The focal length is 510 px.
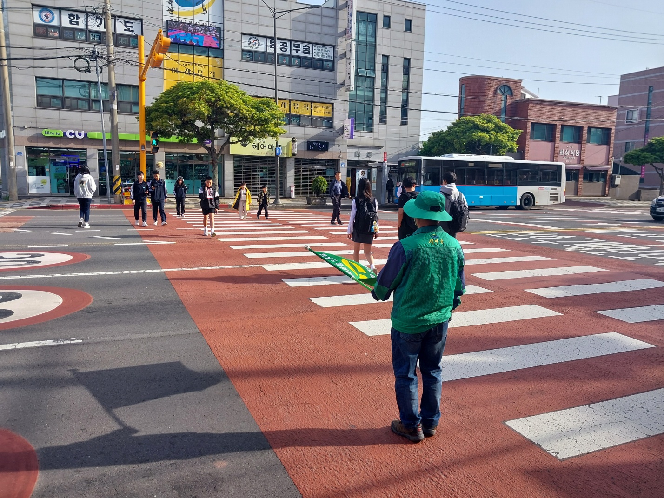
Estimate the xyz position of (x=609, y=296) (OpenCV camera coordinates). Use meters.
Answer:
(4.60, 0.79, 8.45)

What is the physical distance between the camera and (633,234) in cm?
1806

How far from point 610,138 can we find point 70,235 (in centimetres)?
5404

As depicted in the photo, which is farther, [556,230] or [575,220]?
[575,220]

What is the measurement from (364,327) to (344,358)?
3.61ft

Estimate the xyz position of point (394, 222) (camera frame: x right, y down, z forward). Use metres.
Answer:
(2.53, -1.08, 20.77)

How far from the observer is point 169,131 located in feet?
92.5

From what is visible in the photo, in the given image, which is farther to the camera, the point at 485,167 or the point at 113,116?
the point at 485,167

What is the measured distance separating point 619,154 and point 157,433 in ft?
273

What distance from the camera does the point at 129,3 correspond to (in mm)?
31891

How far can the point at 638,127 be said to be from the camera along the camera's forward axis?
7056 cm

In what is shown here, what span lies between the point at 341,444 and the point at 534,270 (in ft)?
26.3

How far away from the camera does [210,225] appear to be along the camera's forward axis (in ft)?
46.4

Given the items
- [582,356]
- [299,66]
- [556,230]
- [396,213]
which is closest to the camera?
[582,356]

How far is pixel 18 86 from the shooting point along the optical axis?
30547 millimetres

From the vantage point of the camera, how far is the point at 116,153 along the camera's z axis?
2594 centimetres

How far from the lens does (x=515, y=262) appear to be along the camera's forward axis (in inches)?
453

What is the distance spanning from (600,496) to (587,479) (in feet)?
0.58

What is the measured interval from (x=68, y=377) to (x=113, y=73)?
24752mm

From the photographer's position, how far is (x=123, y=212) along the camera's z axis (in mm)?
22516

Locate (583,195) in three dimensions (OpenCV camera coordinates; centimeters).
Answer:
(2572, -552, 5216)

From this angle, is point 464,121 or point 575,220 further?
point 464,121

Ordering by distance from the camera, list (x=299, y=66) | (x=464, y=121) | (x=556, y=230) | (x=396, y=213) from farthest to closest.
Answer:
(x=464, y=121), (x=299, y=66), (x=396, y=213), (x=556, y=230)
